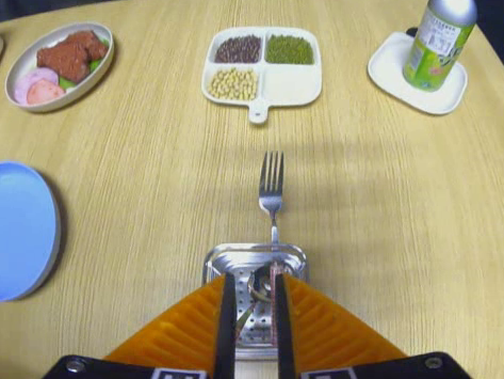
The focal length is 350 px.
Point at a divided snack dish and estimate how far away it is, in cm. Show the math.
Pixel: (287, 80)
Opposite edges: (201, 75), (321, 75)
Apparent size = 321 − 201 = 120 px
Physical size ≈ 16.1 cm
Distance = focal length × physical size / apparent size = 350 × 16.1 / 120 = 47.0 cm
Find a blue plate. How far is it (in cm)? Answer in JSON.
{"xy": [3, 233], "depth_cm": 35.1}
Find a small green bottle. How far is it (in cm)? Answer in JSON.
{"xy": [448, 16], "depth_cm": 32.6}
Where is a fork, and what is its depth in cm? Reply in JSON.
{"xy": [273, 163], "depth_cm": 39.5}
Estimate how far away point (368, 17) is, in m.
0.545
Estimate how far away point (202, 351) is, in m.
0.084
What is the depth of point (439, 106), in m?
0.422
